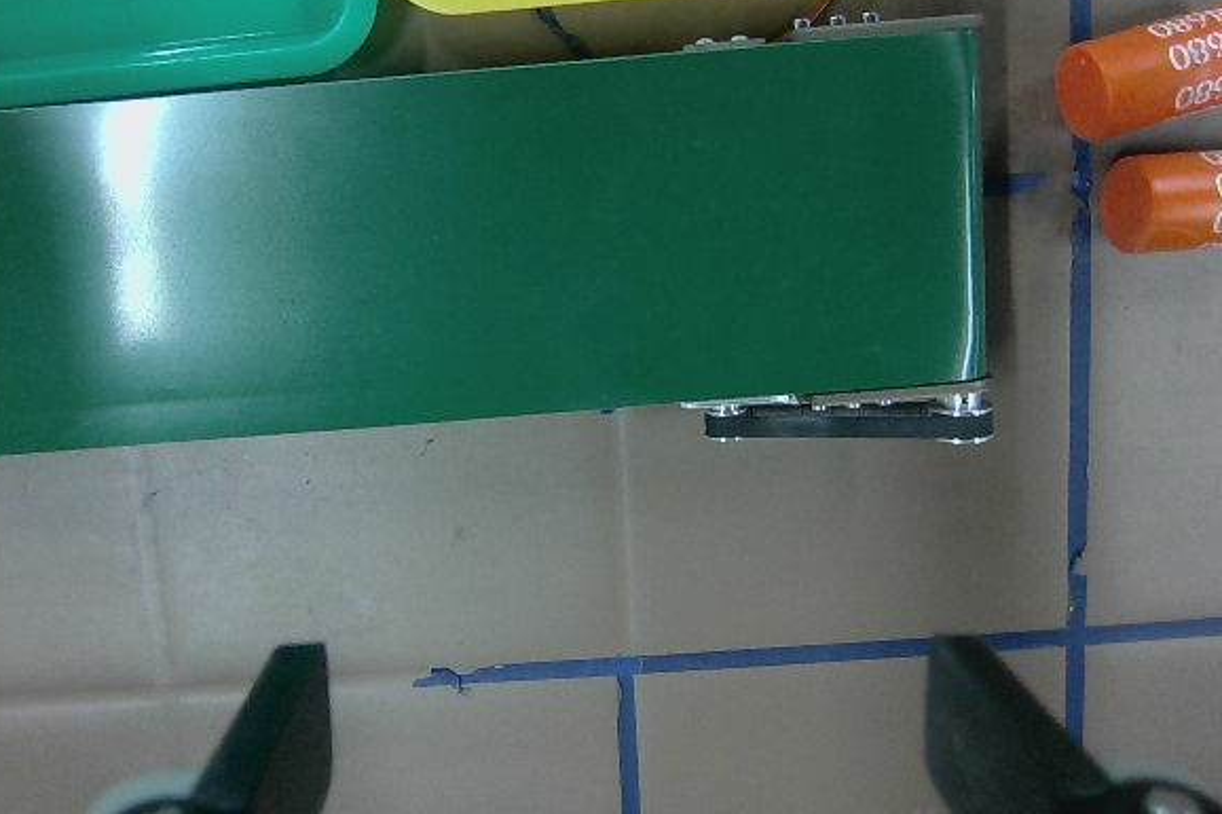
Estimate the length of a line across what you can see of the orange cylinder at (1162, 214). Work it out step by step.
Real size ~ 4.5 cm
Endpoints: (1159, 156), (1164, 251)
Size in the image = sqrt((1164 - 1159)**2 + (251 - 156)**2) = 95 px
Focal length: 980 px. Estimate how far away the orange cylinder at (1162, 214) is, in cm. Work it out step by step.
Distance = focal length * real size / size in the image = 980 * 4.5 / 95 = 46.4 cm
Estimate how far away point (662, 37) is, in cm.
47.4
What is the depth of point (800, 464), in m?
0.504
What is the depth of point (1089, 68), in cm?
44.3
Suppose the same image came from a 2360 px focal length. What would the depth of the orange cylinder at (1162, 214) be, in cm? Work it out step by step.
Distance = focal length * real size / size in the image = 2360 * 4.5 / 95 = 111.8 cm
